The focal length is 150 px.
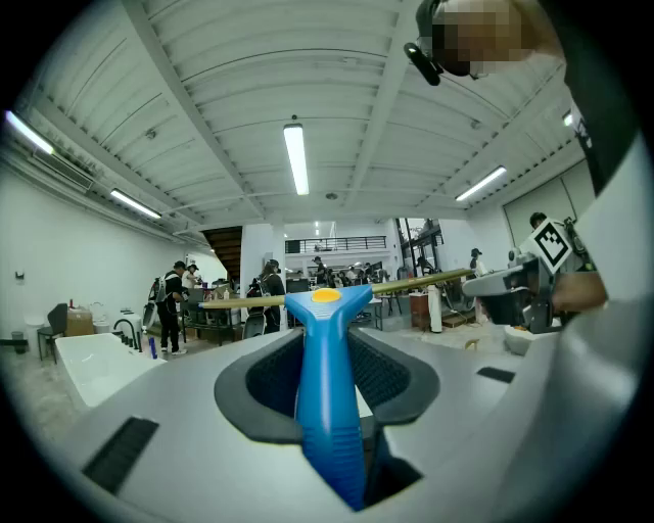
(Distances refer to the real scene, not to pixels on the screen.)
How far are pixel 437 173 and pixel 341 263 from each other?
405.2 cm

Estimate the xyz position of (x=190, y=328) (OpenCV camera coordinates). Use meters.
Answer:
(-3.039, 1.651, 2.627)

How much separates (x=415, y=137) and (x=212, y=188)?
3.210 metres

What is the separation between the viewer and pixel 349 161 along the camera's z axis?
2040mm

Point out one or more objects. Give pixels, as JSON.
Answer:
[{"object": "blue squeegee handle", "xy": [327, 389]}]

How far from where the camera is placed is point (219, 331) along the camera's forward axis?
2.341 metres

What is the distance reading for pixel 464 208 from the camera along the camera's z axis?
136.31 inches

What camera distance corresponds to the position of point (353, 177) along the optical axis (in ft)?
7.622

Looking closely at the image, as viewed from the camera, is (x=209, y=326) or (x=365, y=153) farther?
(x=209, y=326)

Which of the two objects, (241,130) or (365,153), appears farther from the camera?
(365,153)

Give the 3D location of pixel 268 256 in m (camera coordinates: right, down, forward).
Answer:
(-1.646, 0.029, 4.329)

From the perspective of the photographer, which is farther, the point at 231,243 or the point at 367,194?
the point at 231,243

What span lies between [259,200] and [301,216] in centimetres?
95.5

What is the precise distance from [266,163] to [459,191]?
387.9cm

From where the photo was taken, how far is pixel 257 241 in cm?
386.6

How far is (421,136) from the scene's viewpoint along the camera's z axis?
1.477 metres

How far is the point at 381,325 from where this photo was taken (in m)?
2.594

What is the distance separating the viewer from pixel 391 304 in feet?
11.969
